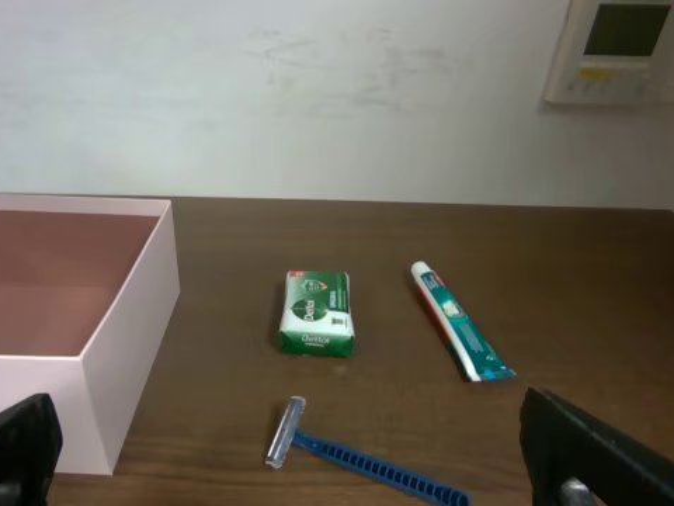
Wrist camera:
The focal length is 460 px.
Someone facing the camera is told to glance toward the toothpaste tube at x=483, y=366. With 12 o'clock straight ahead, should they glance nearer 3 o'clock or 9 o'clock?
9 o'clock
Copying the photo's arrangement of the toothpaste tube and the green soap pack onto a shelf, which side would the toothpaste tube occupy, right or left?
Right
